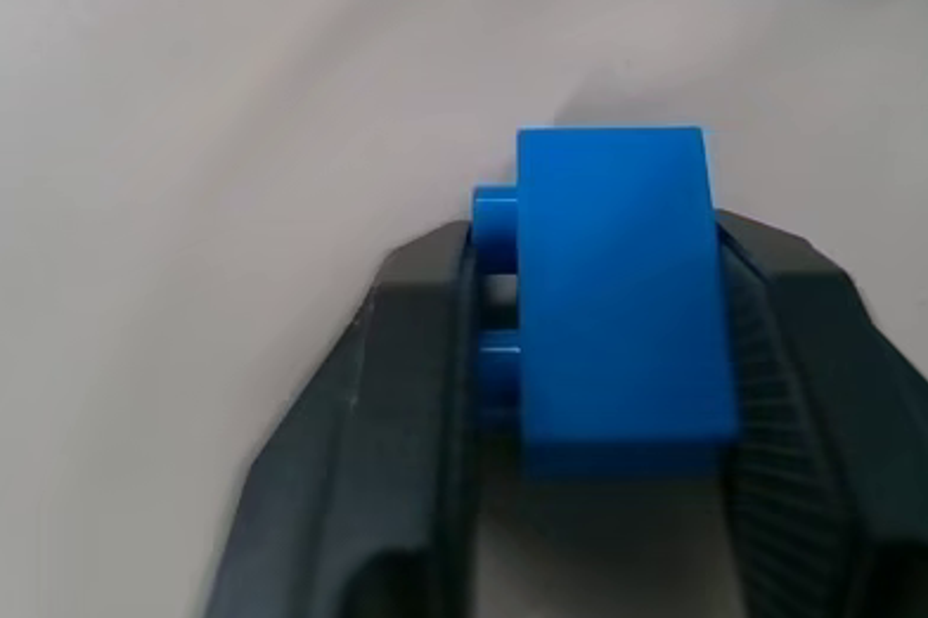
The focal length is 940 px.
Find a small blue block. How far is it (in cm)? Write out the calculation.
Position in the image: (609, 301)
Edges: (600, 130), (606, 475)
Apparent size = √((606 − 600)² + (475 − 130)²) = 345 px
True size ≈ 3.2 cm
Distance from the camera = focal length × true size ÷ apparent size = 940 × 3.2 ÷ 345 = 8.7 cm
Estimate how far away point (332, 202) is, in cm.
10.6
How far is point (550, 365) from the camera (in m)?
0.08
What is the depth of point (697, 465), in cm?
8.1
